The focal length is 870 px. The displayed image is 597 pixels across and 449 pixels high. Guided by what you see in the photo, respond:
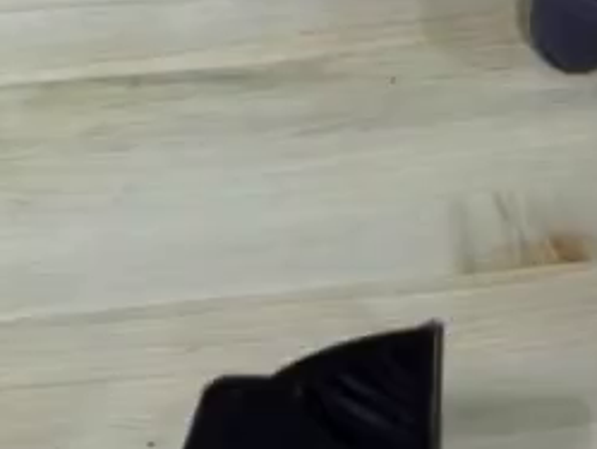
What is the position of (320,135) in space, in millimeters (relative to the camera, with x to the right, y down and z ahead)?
(14, -51, 518)

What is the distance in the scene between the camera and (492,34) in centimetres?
52.2

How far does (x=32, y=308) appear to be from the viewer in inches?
20.14

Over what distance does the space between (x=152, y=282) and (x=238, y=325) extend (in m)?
0.054

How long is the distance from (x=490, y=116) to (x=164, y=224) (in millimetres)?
198

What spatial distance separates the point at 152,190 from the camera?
52.1 centimetres

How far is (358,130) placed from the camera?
0.516 metres

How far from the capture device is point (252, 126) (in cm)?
52.4

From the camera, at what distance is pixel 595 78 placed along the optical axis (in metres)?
0.508

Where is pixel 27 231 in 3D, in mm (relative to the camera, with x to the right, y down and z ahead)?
(-149, 5, 523)

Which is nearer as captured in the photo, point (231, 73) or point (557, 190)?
point (557, 190)

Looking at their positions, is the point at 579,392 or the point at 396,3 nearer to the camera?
the point at 579,392

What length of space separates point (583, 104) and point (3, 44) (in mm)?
343

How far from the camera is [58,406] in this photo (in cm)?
49.6

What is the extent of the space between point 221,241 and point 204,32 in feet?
0.420

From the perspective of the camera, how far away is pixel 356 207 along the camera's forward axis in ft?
1.655

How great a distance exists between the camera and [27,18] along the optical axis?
0.557m

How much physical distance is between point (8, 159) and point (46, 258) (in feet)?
0.206

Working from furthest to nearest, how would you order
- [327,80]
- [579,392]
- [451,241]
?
[327,80]
[451,241]
[579,392]

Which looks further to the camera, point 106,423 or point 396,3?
point 396,3

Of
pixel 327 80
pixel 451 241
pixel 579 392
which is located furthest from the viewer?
pixel 327 80

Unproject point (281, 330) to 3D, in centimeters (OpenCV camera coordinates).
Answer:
(-0.9, 5.9, 49.2)

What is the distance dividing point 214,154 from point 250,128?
0.026 metres
